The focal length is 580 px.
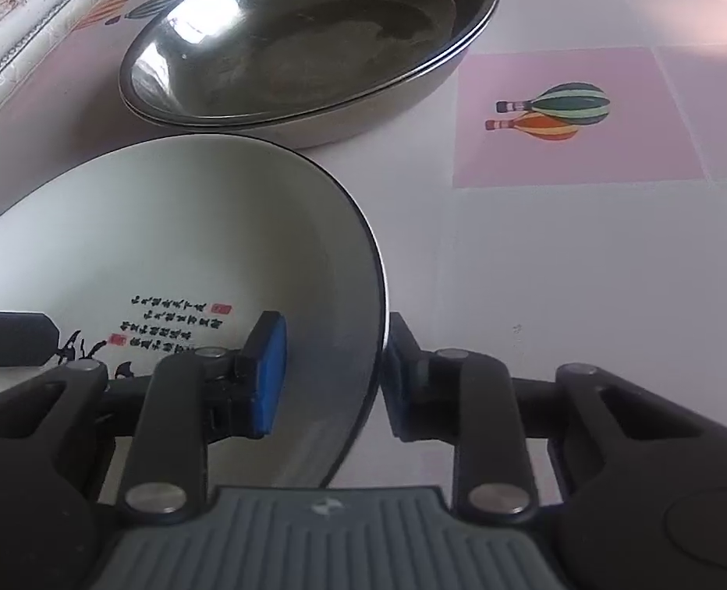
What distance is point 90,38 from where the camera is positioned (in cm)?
40.2

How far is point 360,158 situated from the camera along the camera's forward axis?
23.6 cm

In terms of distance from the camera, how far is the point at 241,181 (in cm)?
18.1

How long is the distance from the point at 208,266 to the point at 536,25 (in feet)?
0.699

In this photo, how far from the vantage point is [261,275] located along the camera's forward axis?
0.174 m

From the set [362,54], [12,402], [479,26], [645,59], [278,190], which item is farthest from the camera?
[362,54]

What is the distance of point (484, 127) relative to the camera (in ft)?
0.766

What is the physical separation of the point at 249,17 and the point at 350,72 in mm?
87

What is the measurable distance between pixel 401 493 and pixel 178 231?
150 millimetres

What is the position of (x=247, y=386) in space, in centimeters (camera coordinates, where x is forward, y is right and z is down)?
(10.0, -2.0, 1.6)

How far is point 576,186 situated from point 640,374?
0.259 ft

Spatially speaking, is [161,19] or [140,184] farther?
[161,19]

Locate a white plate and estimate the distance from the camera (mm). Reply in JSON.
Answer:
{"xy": [162, 223], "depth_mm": 192}

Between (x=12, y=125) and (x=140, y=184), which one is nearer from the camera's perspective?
(x=140, y=184)

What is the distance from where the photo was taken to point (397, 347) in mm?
116

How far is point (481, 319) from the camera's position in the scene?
18.0 centimetres

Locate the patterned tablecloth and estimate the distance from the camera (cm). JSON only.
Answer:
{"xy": [669, 301], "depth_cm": 16.6}

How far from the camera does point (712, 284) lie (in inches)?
6.48

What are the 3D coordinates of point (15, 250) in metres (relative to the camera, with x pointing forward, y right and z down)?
(0.189, -0.129, -0.012)
